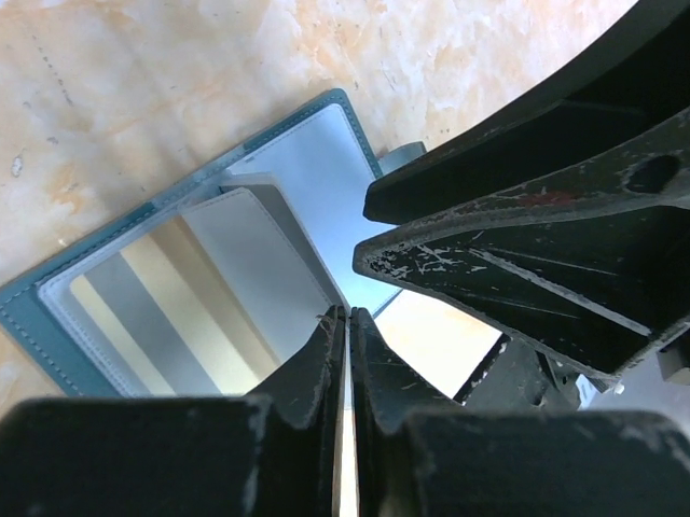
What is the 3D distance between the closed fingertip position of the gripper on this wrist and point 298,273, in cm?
6.1

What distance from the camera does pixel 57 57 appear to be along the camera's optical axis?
0.147 m

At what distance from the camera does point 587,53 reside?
0.388 feet

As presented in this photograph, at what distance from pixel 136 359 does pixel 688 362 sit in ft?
0.540

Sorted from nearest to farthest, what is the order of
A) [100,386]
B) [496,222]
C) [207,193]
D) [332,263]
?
[496,222] < [100,386] < [207,193] < [332,263]

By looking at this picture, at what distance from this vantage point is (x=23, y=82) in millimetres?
142

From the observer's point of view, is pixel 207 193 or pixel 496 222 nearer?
pixel 496 222

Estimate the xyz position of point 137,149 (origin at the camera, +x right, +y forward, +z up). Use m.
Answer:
(-0.073, 0.163, 0.039)

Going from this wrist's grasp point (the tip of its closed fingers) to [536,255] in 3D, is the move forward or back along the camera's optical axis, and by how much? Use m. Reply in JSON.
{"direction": "back", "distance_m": 0.030}

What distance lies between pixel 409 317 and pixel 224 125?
0.454 feet

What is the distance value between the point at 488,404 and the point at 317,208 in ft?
0.608

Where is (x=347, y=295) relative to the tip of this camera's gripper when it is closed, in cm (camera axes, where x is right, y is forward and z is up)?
(0.1, 7.5, 0.2)

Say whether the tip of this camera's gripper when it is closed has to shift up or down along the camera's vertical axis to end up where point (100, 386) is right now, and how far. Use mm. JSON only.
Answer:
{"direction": "down", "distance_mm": 24}

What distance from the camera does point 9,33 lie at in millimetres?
139

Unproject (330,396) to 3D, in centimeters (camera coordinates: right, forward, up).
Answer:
(-0.3, 8.3, -2.5)

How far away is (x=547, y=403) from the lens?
1.120 feet

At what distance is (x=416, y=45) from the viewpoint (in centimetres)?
24.5

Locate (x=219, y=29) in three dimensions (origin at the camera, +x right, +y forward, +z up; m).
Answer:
(-0.048, 0.179, 0.088)

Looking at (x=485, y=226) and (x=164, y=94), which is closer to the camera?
(x=485, y=226)

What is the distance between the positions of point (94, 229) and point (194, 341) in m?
0.053

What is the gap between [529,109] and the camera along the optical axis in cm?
12.4

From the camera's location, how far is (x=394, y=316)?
248 mm

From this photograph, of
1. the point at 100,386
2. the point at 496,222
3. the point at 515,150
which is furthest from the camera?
the point at 100,386

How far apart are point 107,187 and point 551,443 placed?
162mm

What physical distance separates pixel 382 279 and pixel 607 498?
11.0 cm

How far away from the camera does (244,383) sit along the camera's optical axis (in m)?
0.193

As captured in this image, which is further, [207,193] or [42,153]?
[207,193]
